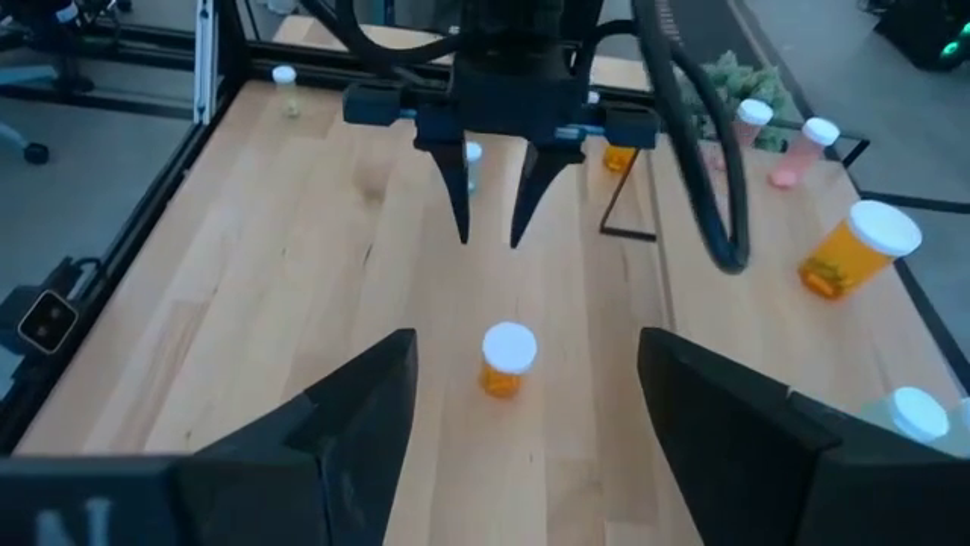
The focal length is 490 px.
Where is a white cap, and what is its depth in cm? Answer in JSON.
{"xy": [884, 228], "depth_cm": 33.8}
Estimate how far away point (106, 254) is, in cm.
48.5
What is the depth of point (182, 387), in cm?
41.9
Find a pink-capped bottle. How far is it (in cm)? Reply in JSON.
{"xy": [820, 131], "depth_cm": 41.0}
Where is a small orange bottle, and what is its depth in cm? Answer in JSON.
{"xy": [510, 348], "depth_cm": 40.9}
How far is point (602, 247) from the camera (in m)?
0.575
